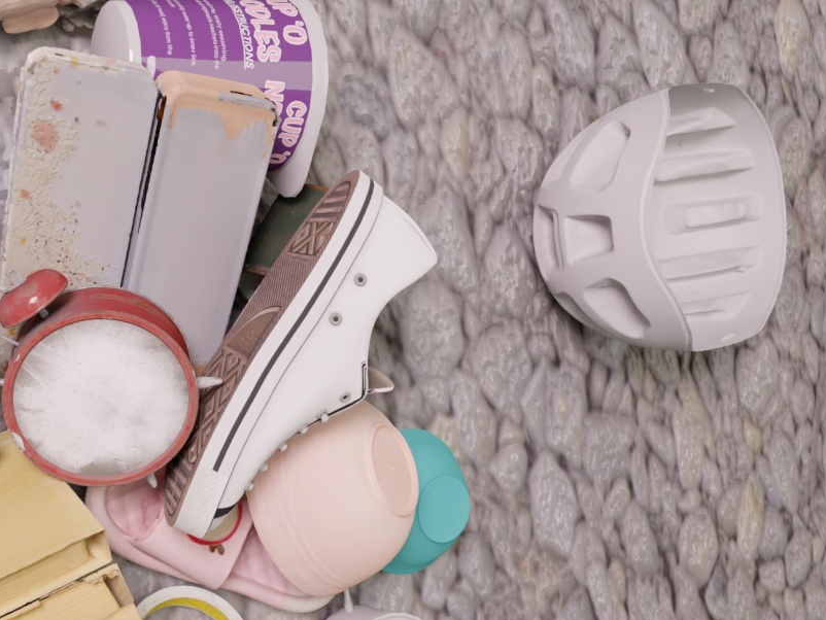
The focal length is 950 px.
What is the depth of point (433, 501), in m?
0.744
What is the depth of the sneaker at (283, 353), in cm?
59.5
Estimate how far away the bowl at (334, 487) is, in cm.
66.8
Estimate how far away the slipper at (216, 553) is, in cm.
66.6
